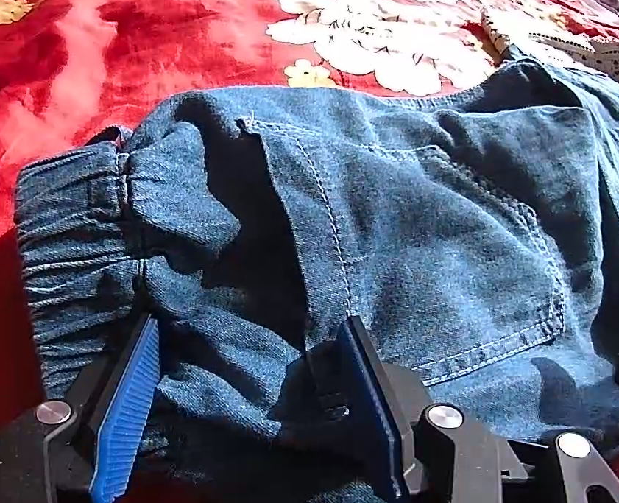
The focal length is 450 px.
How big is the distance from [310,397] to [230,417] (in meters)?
0.021

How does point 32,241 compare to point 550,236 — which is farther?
point 550,236

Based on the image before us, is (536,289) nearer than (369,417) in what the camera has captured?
No

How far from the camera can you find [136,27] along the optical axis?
25.6 centimetres

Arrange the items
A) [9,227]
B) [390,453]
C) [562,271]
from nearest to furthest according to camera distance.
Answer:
[390,453]
[9,227]
[562,271]

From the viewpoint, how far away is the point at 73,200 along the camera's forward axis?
11.3cm

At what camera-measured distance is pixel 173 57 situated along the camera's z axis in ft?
0.786

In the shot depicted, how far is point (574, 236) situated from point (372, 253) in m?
0.101

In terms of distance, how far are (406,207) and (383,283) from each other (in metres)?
0.029

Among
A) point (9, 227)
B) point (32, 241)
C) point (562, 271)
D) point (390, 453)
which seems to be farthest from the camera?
point (562, 271)

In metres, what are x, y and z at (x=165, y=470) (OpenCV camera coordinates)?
(-0.036, 0.059, 0.106)

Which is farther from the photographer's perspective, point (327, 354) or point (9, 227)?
point (9, 227)

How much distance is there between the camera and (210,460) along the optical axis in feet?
0.353

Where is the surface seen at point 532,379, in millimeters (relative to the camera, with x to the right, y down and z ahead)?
(72, 41, 128)

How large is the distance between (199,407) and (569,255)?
15.4cm

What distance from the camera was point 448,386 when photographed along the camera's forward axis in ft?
0.408

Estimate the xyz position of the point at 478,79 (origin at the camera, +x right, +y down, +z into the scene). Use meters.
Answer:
(0.119, -0.114, 0.280)

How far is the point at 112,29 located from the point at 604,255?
1.039 ft

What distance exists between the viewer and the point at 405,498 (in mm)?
68

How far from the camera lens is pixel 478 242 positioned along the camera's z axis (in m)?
0.151

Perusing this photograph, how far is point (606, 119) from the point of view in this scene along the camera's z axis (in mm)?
238

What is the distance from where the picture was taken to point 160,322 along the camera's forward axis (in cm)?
11.2

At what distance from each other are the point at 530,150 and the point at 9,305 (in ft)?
0.715
